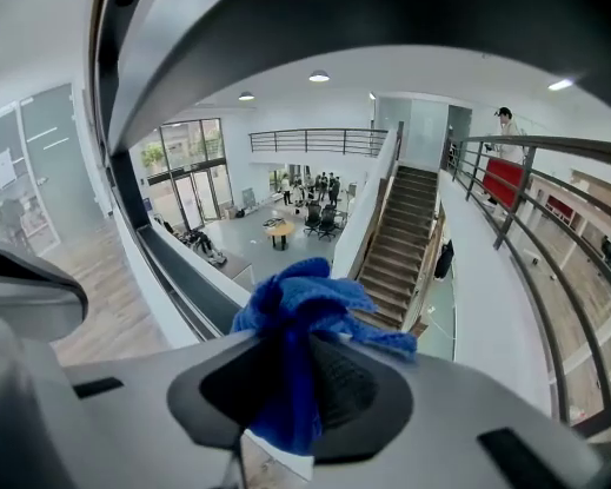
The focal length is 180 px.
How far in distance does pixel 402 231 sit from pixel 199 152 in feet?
25.990

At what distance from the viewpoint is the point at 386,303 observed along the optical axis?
143.80 inches

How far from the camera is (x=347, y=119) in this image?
5.428 meters

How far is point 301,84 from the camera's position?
502.6 centimetres

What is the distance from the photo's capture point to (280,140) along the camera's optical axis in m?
6.948

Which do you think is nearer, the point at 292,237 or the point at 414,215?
the point at 414,215

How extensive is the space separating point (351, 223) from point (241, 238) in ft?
16.953

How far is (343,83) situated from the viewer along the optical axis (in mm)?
4596

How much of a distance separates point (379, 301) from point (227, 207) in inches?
300.03

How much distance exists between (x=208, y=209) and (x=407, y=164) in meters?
8.099

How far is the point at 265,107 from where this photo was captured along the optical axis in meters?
6.561

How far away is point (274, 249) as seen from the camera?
620.6cm

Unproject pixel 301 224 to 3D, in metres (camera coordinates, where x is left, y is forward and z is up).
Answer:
(0.148, 7.755, 0.880)

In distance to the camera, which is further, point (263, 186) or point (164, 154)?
point (263, 186)

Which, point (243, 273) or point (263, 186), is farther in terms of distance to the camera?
point (263, 186)

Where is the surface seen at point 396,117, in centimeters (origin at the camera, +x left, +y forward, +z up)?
(-360.8, 570.7, 488.5)

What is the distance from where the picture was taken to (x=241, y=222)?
7912mm

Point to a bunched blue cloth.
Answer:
(300, 299)
